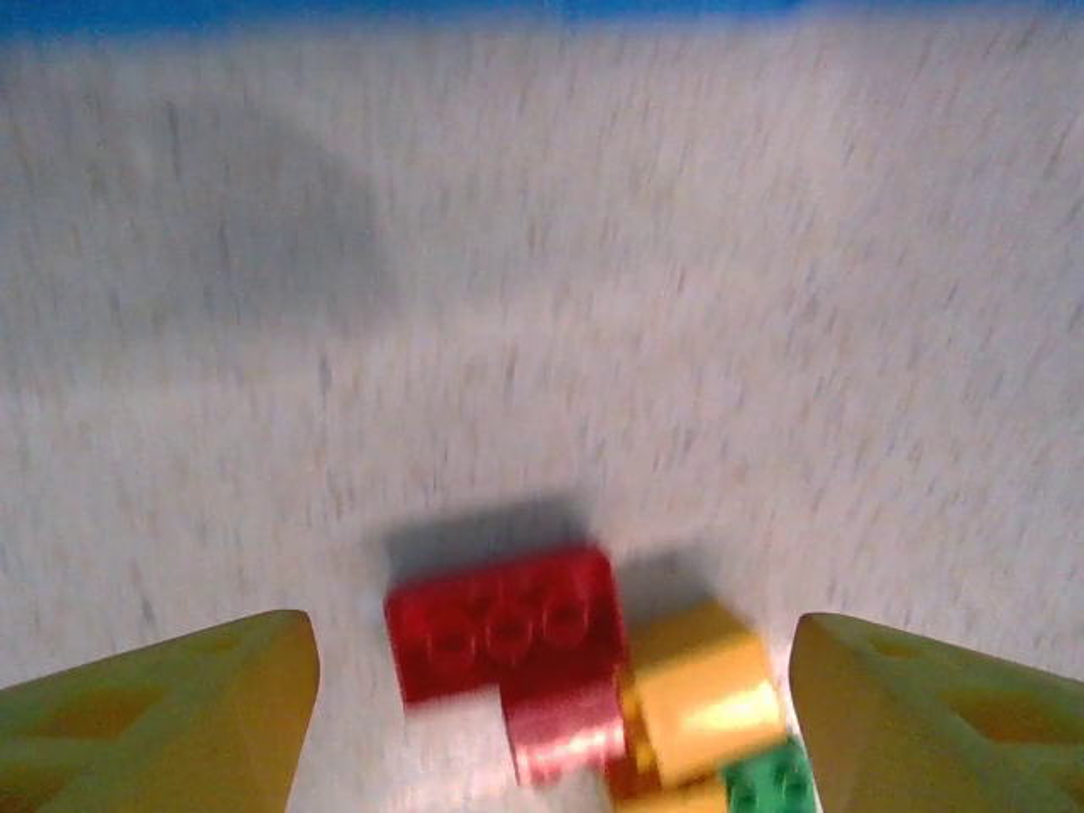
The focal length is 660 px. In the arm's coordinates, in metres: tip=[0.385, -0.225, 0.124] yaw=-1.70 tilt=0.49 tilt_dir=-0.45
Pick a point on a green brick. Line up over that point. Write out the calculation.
Green brick: at (773, 779)
Where the gripper would land: (492, 515)
Offset right in the image ≈ 0.083 m
Offset up in the image ≈ -0.078 m
Image right, in the arm's axes = (cos(yaw), sin(yaw)) = (cos(-1.70), sin(-1.70)) = (-0.129, -0.992)
Image up, in the arm's axes = (-sin(yaw), cos(yaw)) = (0.992, -0.129)
Move = offset right × image right + offset up × image up = 0.083 × (-0.129, -0.992) + (-0.078) × (0.992, -0.129) = (-0.088, -0.072) m
Goal = tip + move = (0.385, -0.225) + (-0.088, -0.072) = (0.297, -0.297) m
Distance to move = √((-0.088)² + (-0.072)²) = 0.114 m
Lined up already (within 0.02 m)? 0.114 ≥ 0.02, so no
